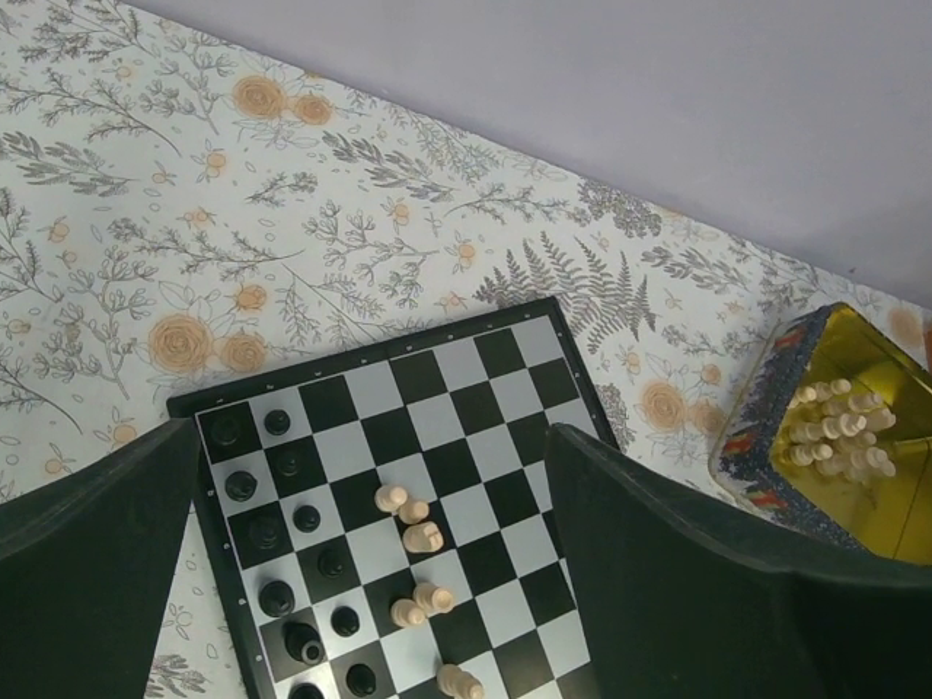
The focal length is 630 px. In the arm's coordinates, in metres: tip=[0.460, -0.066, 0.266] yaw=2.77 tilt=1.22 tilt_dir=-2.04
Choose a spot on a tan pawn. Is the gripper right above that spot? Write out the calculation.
Tan pawn: at (433, 597)
Going straight down, the gripper lands at: (273, 515)
Offset right in the image ~ 0.088 m
Offset up in the image ~ -0.045 m
Image right, in the arm's axes = (cos(yaw), sin(yaw)) = (cos(2.77), sin(2.77)) = (-0.932, 0.363)
Image up, in the arm's axes = (-sin(yaw), cos(yaw)) = (-0.363, -0.932)
Move = offset right * image right + offset up * image up = 0.088 * (-0.932, 0.363) + (-0.045) * (-0.363, -0.932) = (-0.066, 0.074) m
New position = tip + move = (0.460, -0.066) + (-0.066, 0.074) = (0.394, 0.008) m
Length of the move = sqrt((-0.066)**2 + 0.074**2) = 0.099 m
Lined up (within 0.02 m)? 0.099 >= 0.02, so no
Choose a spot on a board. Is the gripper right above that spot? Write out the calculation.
Board: at (420, 411)
Going straight down, the gripper lands at: (273, 515)
Offset right in the image ~ 0.091 m
Offset up in the image ~ 0.069 m
Image right, in the arm's axes = (cos(yaw), sin(yaw)) = (cos(2.77), sin(2.77)) = (-0.932, 0.363)
Image up, in the arm's axes = (-sin(yaw), cos(yaw)) = (-0.363, -0.932)
Move = offset right * image right + offset up * image up = 0.091 * (-0.932, 0.363) + 0.069 * (-0.363, -0.932) = (-0.110, -0.031) m
New position = tip + move = (0.460, -0.066) + (-0.110, -0.031) = (0.350, -0.097) m
Length of the move = sqrt((-0.110)**2 + (-0.031)**2) = 0.114 m
Lined up (within 0.02 m)? 0.114 >= 0.02, so no
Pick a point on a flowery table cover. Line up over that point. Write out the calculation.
Flowery table cover: at (104, 217)
Going straight down, the gripper lands at: (273, 515)
Offset right in the image ~ -0.120 m
Offset up in the image ~ 0.190 m
Image right, in the arm's axes = (cos(yaw), sin(yaw)) = (cos(2.77), sin(2.77)) = (-0.932, 0.363)
Image up, in the arm's axes = (-sin(yaw), cos(yaw)) = (-0.363, -0.932)
Move = offset right * image right + offset up * image up = -0.120 * (-0.932, 0.363) + 0.190 * (-0.363, -0.932) = (0.043, -0.221) m
New position = tip + move = (0.460, -0.066) + (0.043, -0.221) = (0.503, -0.287) m
Length of the move = sqrt(0.043**2 + (-0.221)**2) = 0.225 m
Lined up before the move (within 0.02 m)? 0.225 >= 0.02, so no
